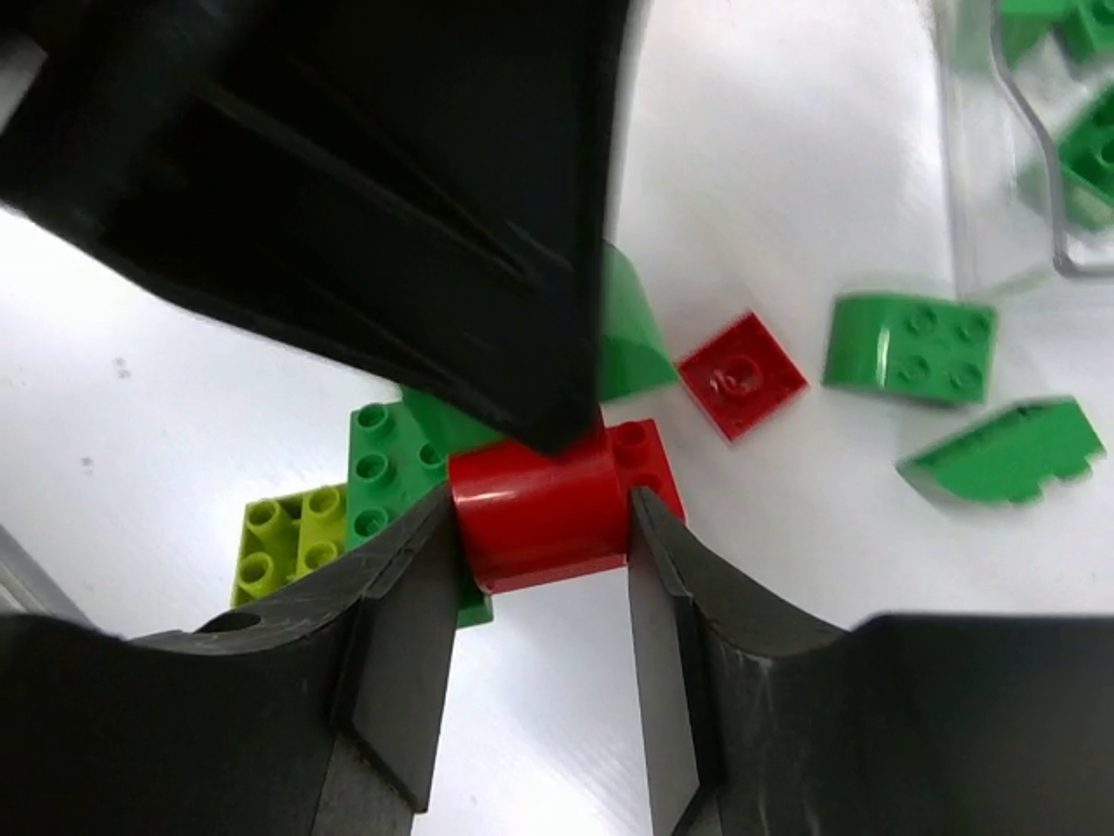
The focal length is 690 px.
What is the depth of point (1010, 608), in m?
0.231
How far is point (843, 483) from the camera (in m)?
0.239
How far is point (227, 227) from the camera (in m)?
0.083
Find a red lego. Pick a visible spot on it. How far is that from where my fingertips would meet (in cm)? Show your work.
Where the fingertips would meet: at (545, 501), depth ≈ 14.9 cm
Red lego: at (740, 375), depth ≈ 22.6 cm
Forward = object depth - fingertip depth = 22.6 - 14.9 = 7.7 cm
Right of the fingertips ≈ 6.1 cm
Down from the fingertips ≈ -3.2 cm
Straight-line distance = √(forward² + right² + down²) = √(7.7² + 6.1² + (-3.2)²) = 10.3 cm
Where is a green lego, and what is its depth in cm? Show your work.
Location: (895, 343)
Edge pixels: (903, 396), (917, 296)
Apparent size = √((917 - 903)² + (396 - 296)²) = 101 px
Physical size ≈ 3.3 cm
Distance = focal length · physical size / apparent size = 690 · 3.3 / 101 = 22.5 cm
